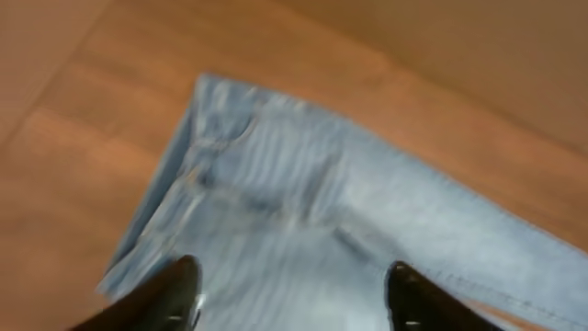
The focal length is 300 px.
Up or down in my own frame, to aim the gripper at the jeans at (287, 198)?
Down.
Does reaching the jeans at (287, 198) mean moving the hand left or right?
Left.
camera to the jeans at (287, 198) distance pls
501 mm.
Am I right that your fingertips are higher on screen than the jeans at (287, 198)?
No.
